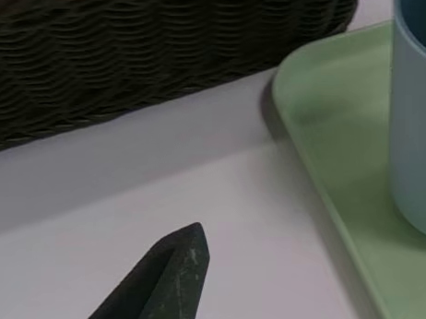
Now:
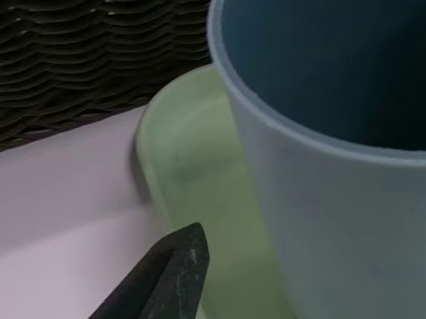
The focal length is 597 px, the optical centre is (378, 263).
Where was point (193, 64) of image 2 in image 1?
[308, 39]
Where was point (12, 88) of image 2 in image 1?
[187, 53]
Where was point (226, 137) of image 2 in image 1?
[332, 94]
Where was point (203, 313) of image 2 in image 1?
[331, 211]
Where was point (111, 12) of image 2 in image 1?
[267, 0]
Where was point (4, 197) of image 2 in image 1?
[172, 134]
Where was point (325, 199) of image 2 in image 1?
out of view
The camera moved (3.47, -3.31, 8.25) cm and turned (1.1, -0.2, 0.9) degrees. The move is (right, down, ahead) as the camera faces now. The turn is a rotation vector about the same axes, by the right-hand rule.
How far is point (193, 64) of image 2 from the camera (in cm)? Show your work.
Match in image 1: (308, 39)
Lens distortion: small
Corrected for the turn = (308, 39) rotated by (-1.1, 0.2, -0.9) degrees = (307, 53)
Parallax in x = 307 − 193 = 114 px
Pixels from centre = 307 − 378 = -71 px
Depth = (focal length × move right − pixels from centre × move ahead) ÷ parallax = (597 × 3.47 − (-71) × 8.25) ÷ 114 = (2071.59 − (-585.75)) ÷ 114 = 2657.34 ÷ 114 = 23.3 cm
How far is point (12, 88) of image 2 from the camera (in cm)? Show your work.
Match in image 1: (187, 53)
Lens distortion: too large to triangulate
Depth ≈ 20.3 cm
